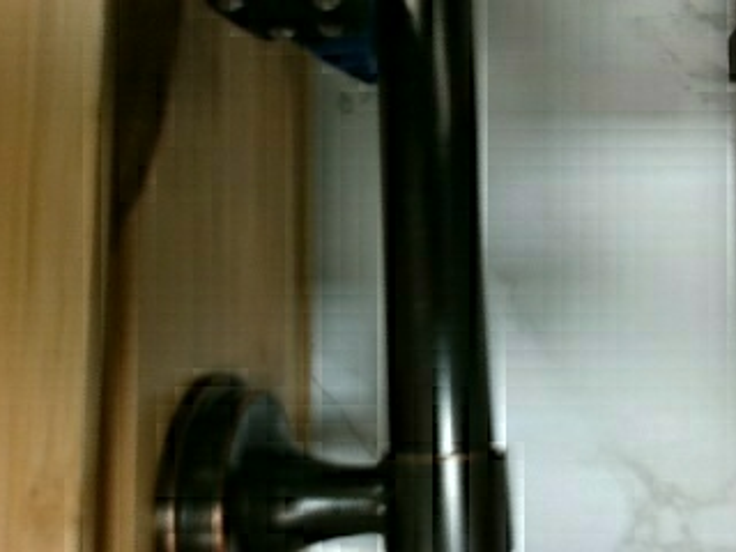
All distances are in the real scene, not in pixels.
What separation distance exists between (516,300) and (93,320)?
0.146m

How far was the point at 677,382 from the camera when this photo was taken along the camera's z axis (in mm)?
211

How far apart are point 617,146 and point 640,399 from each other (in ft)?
0.263

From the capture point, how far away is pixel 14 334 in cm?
10.7

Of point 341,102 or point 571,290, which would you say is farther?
point 341,102

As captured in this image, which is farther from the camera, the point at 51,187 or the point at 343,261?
the point at 343,261

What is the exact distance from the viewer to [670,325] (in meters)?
0.214

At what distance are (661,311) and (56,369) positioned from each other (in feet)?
0.570

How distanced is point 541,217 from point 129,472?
0.153 meters

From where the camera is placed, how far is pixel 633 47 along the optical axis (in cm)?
22.6

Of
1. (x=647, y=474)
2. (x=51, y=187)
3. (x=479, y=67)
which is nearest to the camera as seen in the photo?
(x=51, y=187)

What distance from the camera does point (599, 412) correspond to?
215 millimetres

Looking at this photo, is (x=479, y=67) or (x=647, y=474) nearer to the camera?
(x=647, y=474)

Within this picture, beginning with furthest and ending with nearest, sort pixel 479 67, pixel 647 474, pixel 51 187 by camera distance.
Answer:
1. pixel 479 67
2. pixel 647 474
3. pixel 51 187

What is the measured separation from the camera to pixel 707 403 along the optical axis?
0.209m

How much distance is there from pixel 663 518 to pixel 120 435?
16.4 cm

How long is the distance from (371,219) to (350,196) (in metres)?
0.010

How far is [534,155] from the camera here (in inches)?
9.00

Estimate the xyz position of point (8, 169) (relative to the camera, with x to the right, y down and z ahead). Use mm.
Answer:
(-54, -16, 110)

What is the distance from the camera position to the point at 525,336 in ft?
0.728

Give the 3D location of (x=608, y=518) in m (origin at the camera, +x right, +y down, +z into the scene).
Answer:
(0.072, 0.073, 0.211)

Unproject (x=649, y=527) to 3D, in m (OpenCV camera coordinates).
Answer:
(0.084, 0.075, 0.208)

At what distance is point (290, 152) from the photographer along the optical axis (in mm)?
209
